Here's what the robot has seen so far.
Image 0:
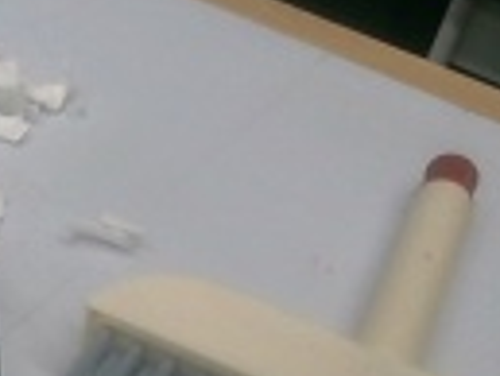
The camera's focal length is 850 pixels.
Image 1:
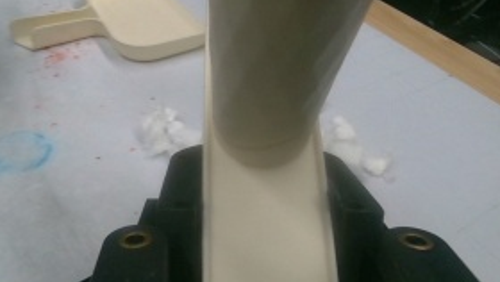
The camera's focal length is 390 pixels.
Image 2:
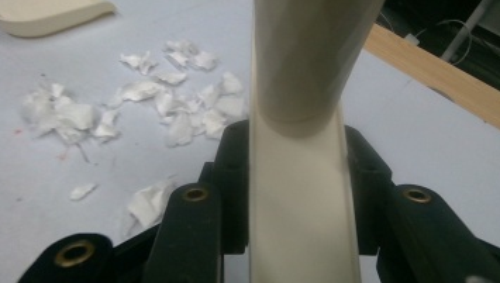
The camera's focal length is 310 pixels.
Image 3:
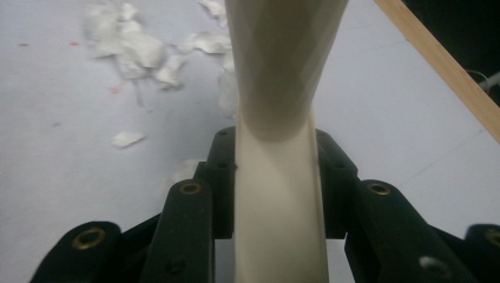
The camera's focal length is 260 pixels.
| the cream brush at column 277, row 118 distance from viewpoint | 3 inches |
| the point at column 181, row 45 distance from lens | 7 inches |
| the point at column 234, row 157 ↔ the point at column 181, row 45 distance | 5 inches |
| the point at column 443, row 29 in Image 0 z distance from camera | 68 inches |
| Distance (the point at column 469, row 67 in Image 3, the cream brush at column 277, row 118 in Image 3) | 66 inches |
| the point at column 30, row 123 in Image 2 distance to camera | 9 inches |
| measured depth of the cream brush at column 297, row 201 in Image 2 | 3 inches |
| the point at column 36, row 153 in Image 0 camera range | 13 inches |
